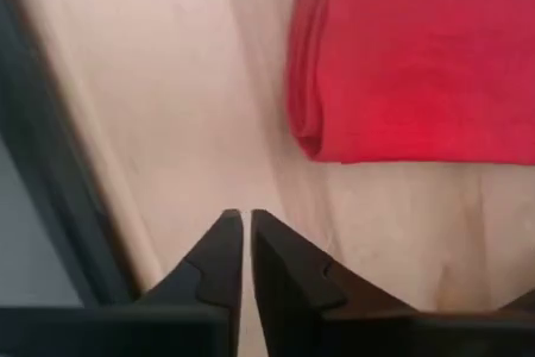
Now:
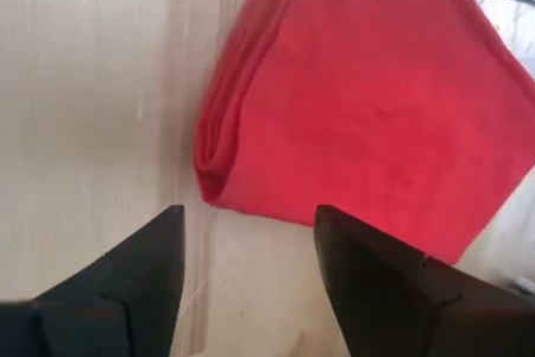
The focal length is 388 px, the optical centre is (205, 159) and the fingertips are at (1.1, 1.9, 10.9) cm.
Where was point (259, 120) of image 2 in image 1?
[337, 83]
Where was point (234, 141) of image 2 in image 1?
[319, 106]
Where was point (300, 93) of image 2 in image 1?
[364, 48]
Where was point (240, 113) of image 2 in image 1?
[318, 82]
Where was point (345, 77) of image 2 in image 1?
[403, 20]
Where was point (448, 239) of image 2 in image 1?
out of view
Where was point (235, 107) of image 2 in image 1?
[312, 79]
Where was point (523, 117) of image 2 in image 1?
out of view
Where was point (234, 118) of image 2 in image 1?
[314, 88]
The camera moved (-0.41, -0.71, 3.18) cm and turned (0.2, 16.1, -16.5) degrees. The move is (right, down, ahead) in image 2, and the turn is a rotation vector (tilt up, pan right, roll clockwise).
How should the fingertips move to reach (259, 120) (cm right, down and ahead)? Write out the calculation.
In image 1: (337, 83)
Lens distortion: small
Corrected for the turn = (337, 83) rotated by (-0.2, -16.1, 16.5) degrees = (239, 112)
Disparity in x = 239 - 259 = -20 px
Pixels from centre = 239 - 205 = 34 px
Depth = (focal length * move right - pixels from centre * move ahead) / disparity = (388 * (-0.41) - 34 * 3.18) / (-20) = (-159.08 - 108.12) / (-20) = -267.2 / (-20) = 13.4 cm
Right of the camera = (x - centre x) * depth / focal length = (259 - 205) * 13.4 / 388 = 1.9 cm
Down from the camera = (y - centre y) * depth / focal length = (120 - 159) * 13.4 / 388 = -1.3 cm
Offset = (right, down, depth) - fingertips = (1.9, -1.3, 13.4) - (1.1, 1.9, 10.9) = (0.8, -3.2, 2.5) cm
Between the fingers? no
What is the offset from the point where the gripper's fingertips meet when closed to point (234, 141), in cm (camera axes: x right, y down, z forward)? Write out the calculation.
In image 1: (319, 106)
Lens distortion: small
Corrected for the turn = (319, 106) rotated by (-0.2, -16.1, 16.5) degrees = (218, 127)
Disparity in x = 218 - 234 = -16 px
Pixels from centre = 218 - 205 = 13 px
Depth = (focal length * move right - pixels from centre * move ahead) / disparity = (388 * (-0.41) - 13 * 3.18) / (-16) = (-159.08 - 41.34) / (-16) = -200.42 / (-16) = 12.5 cm
Right of the camera = (x - centre x) * depth / focal length = (234 - 205) * 12.5 / 388 = 0.9 cm
Down from the camera = (y - centre y) * depth / focal length = (141 - 159) * 12.5 / 388 = -0.6 cm
Offset = (right, down, depth) - fingertips = (0.9, -0.6, 12.5) - (1.1, 1.9, 10.9) = (-0.2, -2.5, 1.6) cm
Between the fingers? no
